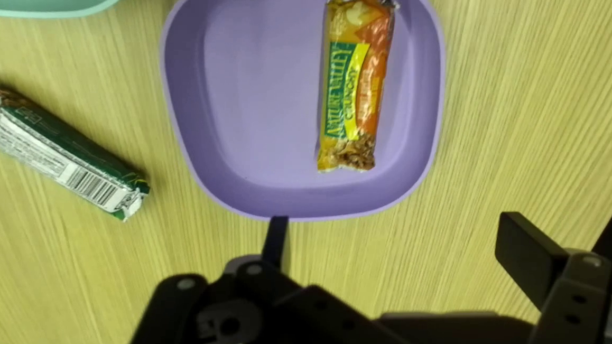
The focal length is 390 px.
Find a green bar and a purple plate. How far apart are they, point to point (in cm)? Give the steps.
Green bar: pixel (66, 154), depth ~ 29.1 cm
Purple plate: pixel (259, 106), depth ~ 29.8 cm
Difference across the image ~ 14.8 cm
Depth difference = 29.8 - 29.1 = 0.7 cm
Total distance = sqrt(difference across the image**2 + depth difference**2) = sqrt(14.8**2 + 0.7**2) = 14.8 cm
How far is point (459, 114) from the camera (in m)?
0.301
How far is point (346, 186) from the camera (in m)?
0.333
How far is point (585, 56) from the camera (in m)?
0.275
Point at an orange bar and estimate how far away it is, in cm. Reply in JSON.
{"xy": [354, 87], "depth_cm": 25.5}
